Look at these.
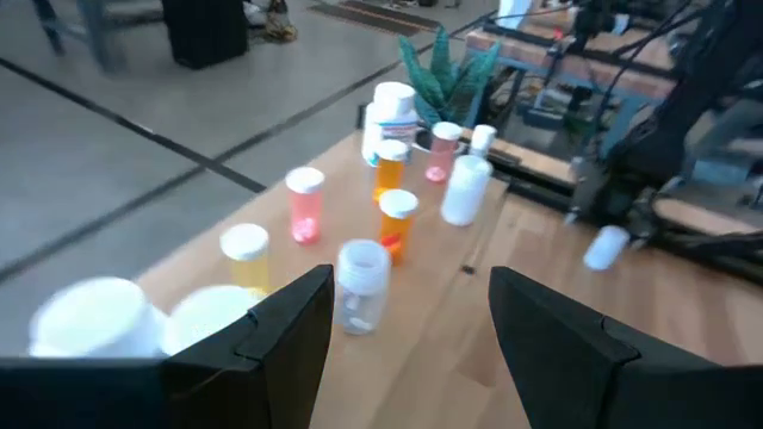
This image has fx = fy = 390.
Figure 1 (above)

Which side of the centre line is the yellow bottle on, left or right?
left

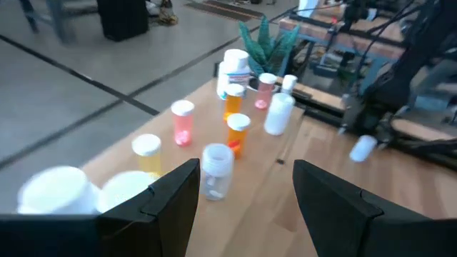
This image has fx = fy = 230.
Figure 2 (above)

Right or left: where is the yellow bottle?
left

